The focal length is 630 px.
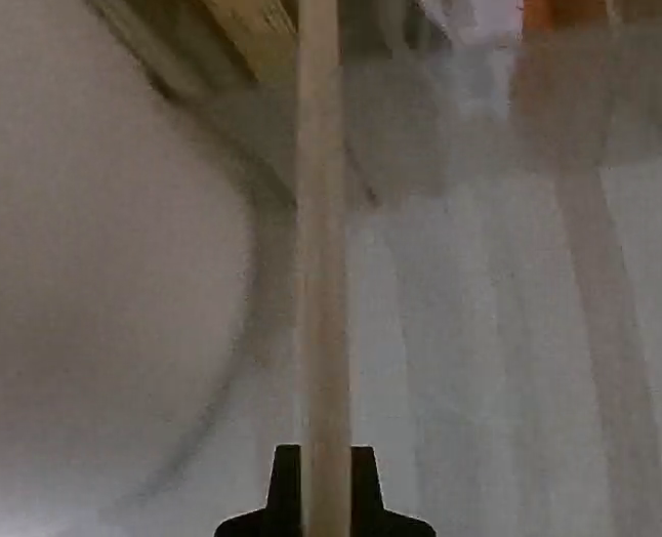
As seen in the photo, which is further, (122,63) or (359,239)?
(359,239)

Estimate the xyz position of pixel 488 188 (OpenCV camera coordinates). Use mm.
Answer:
(40, -21, 156)

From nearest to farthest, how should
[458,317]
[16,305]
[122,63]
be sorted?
[16,305]
[122,63]
[458,317]

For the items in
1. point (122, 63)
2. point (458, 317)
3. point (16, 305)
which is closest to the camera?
point (16, 305)

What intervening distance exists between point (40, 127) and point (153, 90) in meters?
0.04

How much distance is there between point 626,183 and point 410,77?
0.06 m

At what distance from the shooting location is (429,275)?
15.2 centimetres

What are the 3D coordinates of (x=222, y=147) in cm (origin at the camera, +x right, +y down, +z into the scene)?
(-2.7, -3.1, 15.7)

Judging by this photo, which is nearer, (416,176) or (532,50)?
(532,50)

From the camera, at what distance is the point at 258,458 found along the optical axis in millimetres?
148

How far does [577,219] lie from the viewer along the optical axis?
0.481ft

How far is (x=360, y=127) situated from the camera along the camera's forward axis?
0.15 metres

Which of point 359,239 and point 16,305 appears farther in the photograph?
point 359,239

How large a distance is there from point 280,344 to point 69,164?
0.235ft

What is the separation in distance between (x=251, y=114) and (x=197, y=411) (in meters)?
0.07

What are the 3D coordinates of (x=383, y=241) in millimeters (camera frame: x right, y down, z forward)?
(13, -7, 159)

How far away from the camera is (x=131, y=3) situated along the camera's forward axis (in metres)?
0.12

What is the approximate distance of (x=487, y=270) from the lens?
14.9 centimetres

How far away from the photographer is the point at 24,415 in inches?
4.52

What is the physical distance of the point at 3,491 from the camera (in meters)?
0.13

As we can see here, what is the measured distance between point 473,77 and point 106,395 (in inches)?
4.21

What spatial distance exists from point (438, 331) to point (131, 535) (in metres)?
0.10

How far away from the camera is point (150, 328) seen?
135mm
